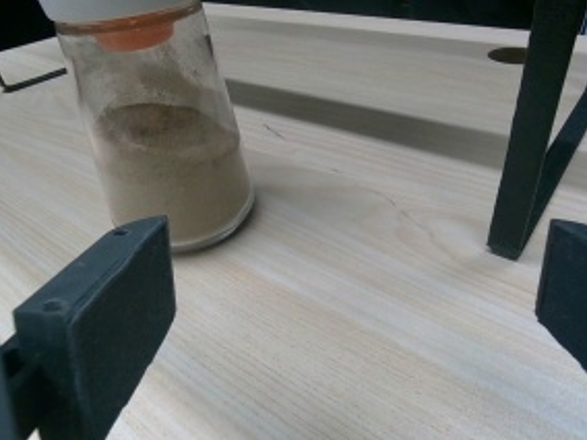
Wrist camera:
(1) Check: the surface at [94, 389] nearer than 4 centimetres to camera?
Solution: no
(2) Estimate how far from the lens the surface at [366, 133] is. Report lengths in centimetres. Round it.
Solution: Its depth is about 39 centimetres.
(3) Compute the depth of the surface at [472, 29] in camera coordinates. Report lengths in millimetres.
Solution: 642 millimetres, roughly.
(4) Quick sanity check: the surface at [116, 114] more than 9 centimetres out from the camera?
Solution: yes
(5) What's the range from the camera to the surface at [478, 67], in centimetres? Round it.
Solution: Roughly 50 centimetres from the viewpoint.
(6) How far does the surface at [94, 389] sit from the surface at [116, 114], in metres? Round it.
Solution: Estimated: 0.19 metres.
